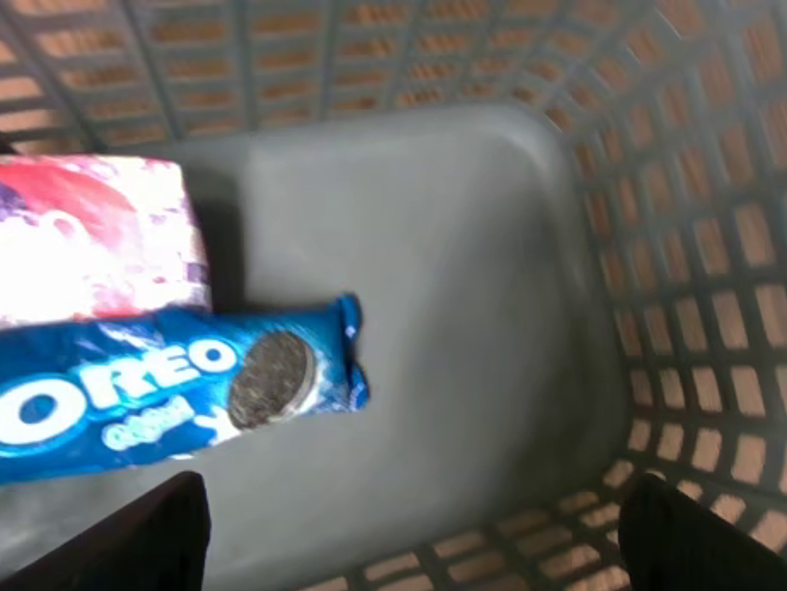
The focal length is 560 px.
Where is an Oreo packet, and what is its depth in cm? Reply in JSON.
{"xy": [75, 398], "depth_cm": 20.3}
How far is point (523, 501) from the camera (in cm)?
30.5
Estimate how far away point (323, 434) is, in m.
0.290
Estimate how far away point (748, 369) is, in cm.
24.9
